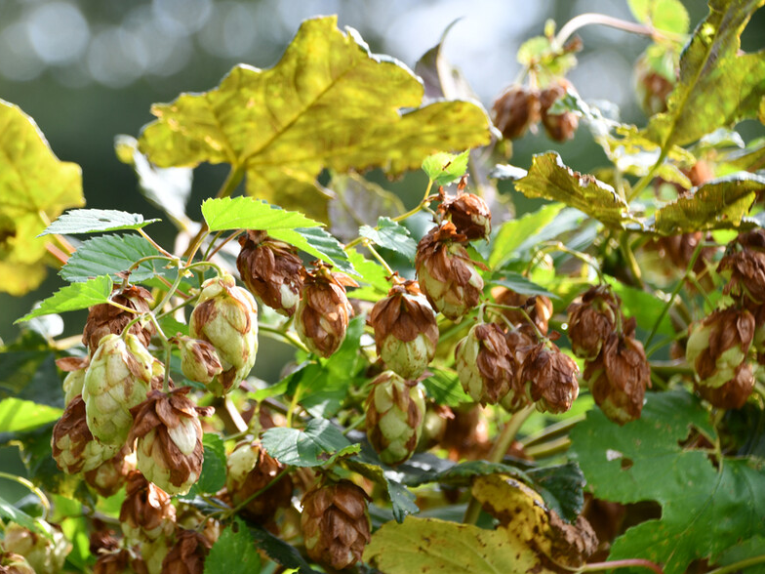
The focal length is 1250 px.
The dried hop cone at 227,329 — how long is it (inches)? 1.5 inches
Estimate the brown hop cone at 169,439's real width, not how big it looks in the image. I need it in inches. 0.9 inches
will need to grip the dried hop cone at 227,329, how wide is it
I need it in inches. 0.9 inches
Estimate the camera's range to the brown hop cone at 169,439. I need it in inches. 15.7 inches
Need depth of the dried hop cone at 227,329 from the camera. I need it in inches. 16.2 inches
